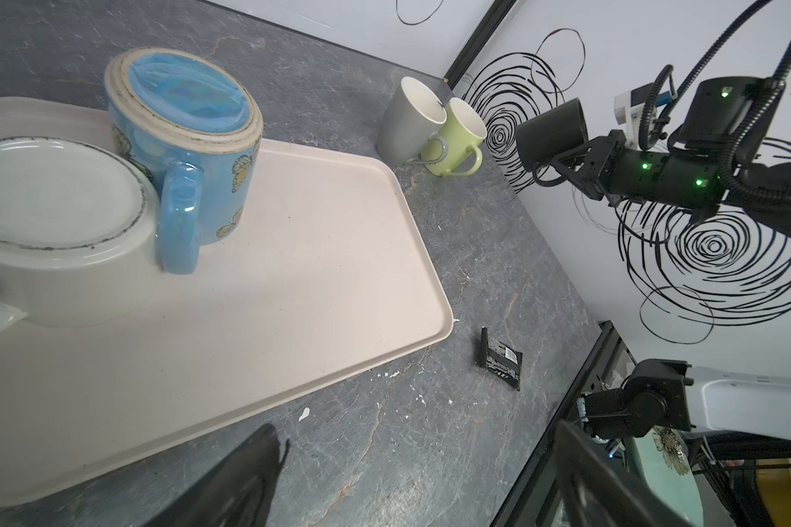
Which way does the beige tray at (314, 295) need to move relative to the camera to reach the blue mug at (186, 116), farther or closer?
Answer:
closer
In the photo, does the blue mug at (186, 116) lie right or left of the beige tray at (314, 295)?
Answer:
left
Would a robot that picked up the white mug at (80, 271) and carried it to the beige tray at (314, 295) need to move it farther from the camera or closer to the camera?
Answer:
farther
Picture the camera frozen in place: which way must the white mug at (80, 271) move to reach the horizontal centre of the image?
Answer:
right
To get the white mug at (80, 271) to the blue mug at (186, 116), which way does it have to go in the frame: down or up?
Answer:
up
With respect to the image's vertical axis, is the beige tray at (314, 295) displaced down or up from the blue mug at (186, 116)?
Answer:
down
